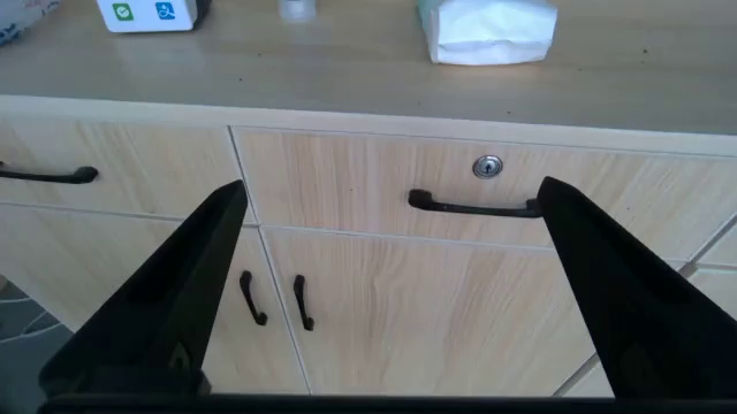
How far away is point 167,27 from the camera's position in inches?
14.92

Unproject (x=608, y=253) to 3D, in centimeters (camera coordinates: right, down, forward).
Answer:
(5.9, 1.1, 9.1)

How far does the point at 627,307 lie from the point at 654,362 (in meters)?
0.012

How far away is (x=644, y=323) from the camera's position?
3.07 inches

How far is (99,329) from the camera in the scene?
70 millimetres

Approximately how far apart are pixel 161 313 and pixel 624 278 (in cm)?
10.0

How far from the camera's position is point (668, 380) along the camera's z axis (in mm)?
71

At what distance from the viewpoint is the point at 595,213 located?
0.102 metres

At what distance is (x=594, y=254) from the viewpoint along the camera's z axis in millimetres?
95

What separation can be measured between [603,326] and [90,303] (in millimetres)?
749

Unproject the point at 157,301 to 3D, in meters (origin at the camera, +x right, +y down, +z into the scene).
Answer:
(-0.043, 0.019, 0.077)

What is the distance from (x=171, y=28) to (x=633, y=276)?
0.441 meters

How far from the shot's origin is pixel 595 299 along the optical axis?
9.4 centimetres

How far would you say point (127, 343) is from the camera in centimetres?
6.7

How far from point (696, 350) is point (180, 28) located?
45.1 centimetres

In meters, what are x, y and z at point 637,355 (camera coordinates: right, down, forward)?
(0.058, 0.032, 0.080)

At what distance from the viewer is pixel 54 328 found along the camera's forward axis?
47.92 inches
